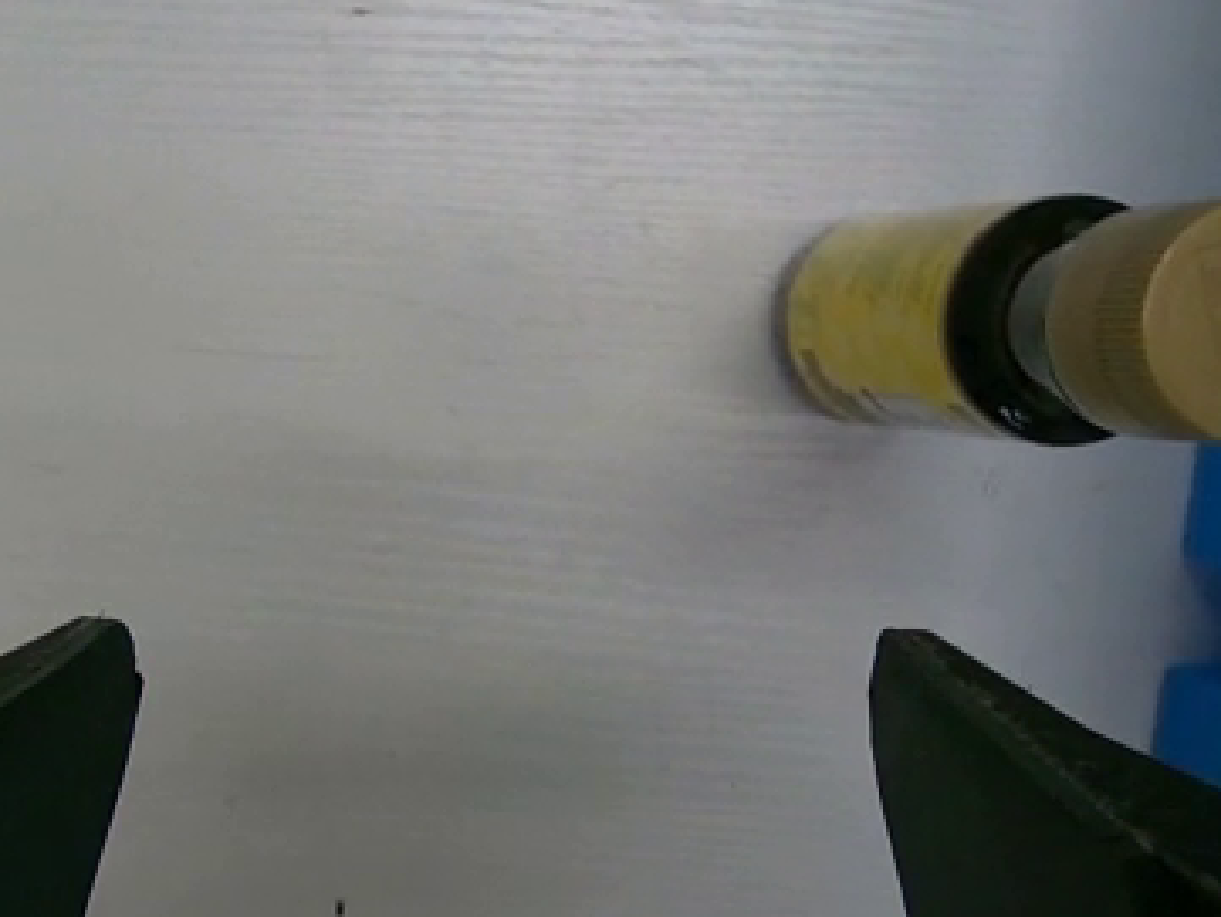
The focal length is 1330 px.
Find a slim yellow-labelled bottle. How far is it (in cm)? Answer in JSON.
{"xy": [1067, 316], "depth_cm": 16.1}
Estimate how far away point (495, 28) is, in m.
0.282
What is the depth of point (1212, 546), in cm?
28.9
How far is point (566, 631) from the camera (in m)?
0.300
